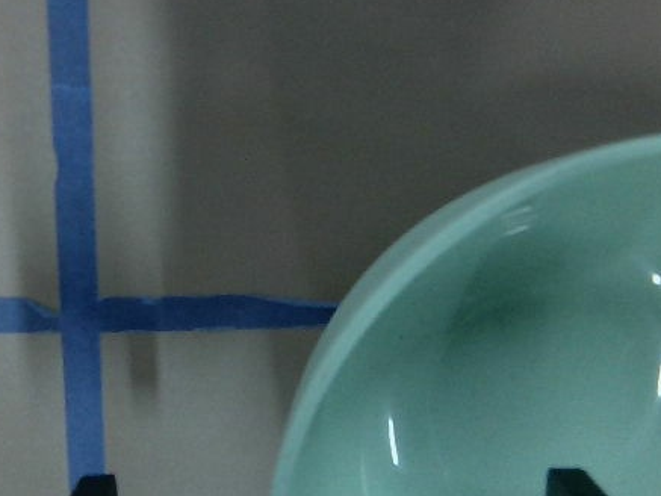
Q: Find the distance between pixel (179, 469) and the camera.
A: Approx. 7.6 in.
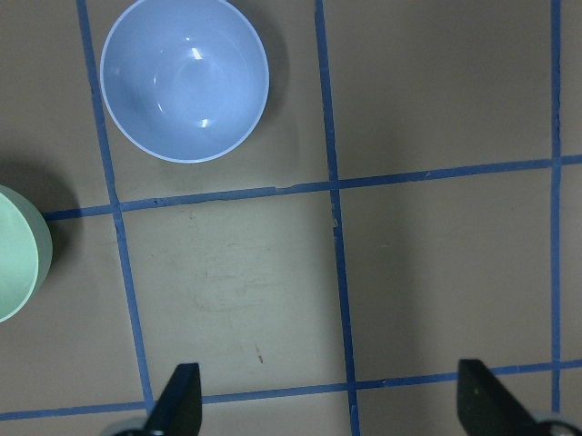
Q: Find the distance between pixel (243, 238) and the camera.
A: Approx. 18.5 in.
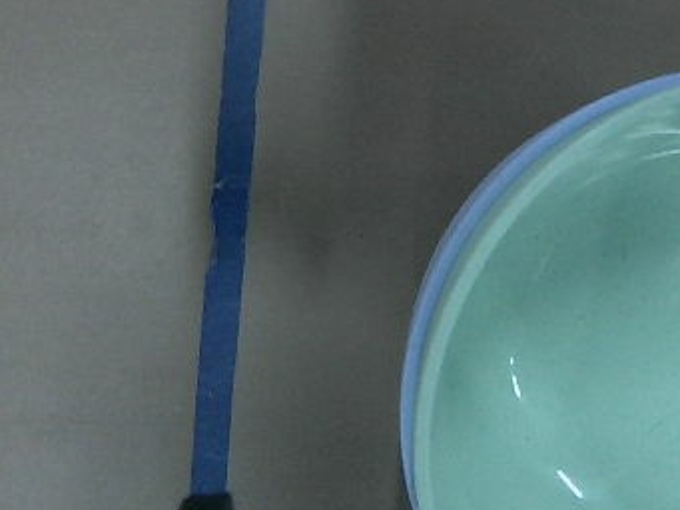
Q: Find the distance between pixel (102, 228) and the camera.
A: Approx. 10.1 in.
